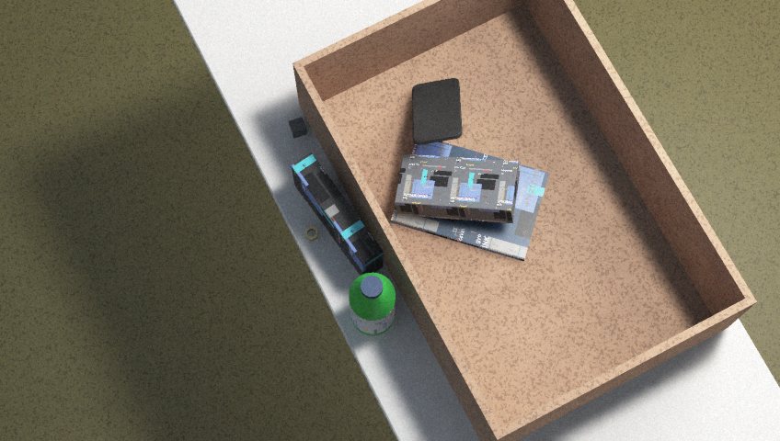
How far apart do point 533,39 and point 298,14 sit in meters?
0.368

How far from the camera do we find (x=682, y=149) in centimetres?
310.1

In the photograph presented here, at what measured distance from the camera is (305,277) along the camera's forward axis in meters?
3.018

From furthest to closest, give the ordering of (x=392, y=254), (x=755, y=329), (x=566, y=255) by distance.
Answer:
1. (x=755, y=329)
2. (x=566, y=255)
3. (x=392, y=254)

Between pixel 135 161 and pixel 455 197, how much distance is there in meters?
1.218

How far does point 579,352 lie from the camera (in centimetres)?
206.6

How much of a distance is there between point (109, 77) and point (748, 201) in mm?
1421

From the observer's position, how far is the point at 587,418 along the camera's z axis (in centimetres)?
204.3

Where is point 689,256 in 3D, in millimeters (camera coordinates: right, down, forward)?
(433, 53, 2055)

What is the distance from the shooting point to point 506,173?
2069 mm

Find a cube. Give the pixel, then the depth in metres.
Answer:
[297, 127], 2.141 metres

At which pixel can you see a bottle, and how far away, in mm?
(372,303), 1936 mm

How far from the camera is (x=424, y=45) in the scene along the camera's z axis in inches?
85.44

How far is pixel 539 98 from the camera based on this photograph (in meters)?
2.176

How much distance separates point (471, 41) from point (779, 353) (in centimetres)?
117.6

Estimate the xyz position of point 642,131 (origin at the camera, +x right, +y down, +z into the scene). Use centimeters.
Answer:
(35.3, -12.4, 199.0)

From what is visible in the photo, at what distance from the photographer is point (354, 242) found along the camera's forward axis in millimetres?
2011

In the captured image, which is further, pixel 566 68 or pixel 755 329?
pixel 755 329

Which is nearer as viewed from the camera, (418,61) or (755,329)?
(418,61)
